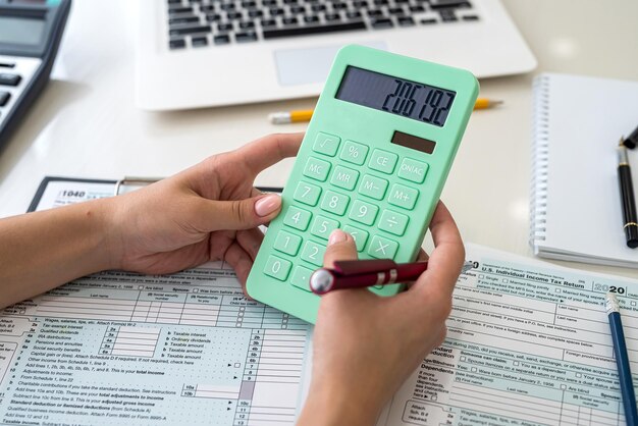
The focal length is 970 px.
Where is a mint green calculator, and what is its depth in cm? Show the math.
Pixel: (365, 170)
Edge pixels: (275, 307), (434, 64)
Apparent span = √((434 − 275)² + (307 − 64)²) = 290 px
Physical span ≈ 17.2 cm
Distance = focal length × physical span ÷ apparent span = 970 × 17.2 ÷ 290 = 57.5 cm
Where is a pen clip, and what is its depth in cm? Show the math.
Pixel: (363, 266)
Edge pixels: (333, 268), (395, 264)
Apparent span = √((395 − 333)² + (268 − 264)²) = 62 px
Physical span ≈ 3.2 cm
Distance = focal length × physical span ÷ apparent span = 970 × 3.2 ÷ 62 = 50.1 cm
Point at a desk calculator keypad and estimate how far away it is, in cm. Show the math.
Pixel: (346, 206)
Edge pixels: (264, 271), (407, 157)
Apparent span = √((407 − 264)² + (271 − 157)²) = 183 px
Physical span ≈ 10.8 cm
Distance = focal length × physical span ÷ apparent span = 970 × 10.8 ÷ 183 = 57.2 cm
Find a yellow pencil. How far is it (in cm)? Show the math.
Pixel: (309, 112)
Edge pixels: (268, 118), (500, 102)
Apparent span = √((500 − 268)² + (118 − 102)²) = 233 px
Physical span ≈ 16.9 cm
Distance = focal length × physical span ÷ apparent span = 970 × 16.9 ÷ 233 = 70.4 cm
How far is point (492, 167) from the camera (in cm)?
67.3
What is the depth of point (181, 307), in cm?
59.4
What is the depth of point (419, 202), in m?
0.56
